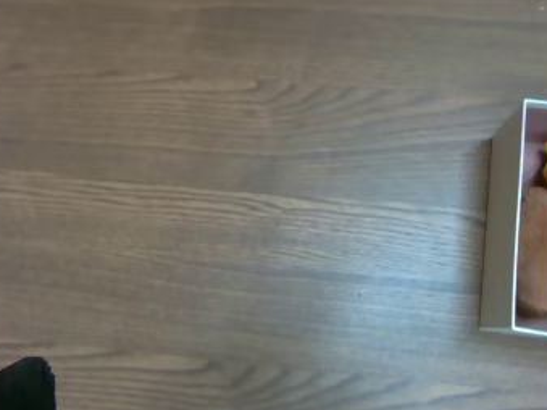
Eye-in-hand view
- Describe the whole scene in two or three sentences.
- The view looks down on a brown wood-grain surface that is mostly empty. On the right, an open box with pale sides is partly cut off by the edge of the picture, and some brownish items are inside it. A small part of something black pokes into the bottom-left corner.
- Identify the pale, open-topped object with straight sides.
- It is an open box.
- Tell me the distance between the camera and pixel (71, 202). (in cm) Format: JSON
- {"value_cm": 54.1}
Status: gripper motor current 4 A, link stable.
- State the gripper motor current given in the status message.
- 4 A
- Pixel (144, 244) and the container at (501, 238): which is further from the camera? Format: JSON
- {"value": "pixel (144, 244)"}
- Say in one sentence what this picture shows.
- A wooden surface is seen from above, with part of an open, light-colored box holding brownish items at the right edge and a dark object in the bottom-left corner.
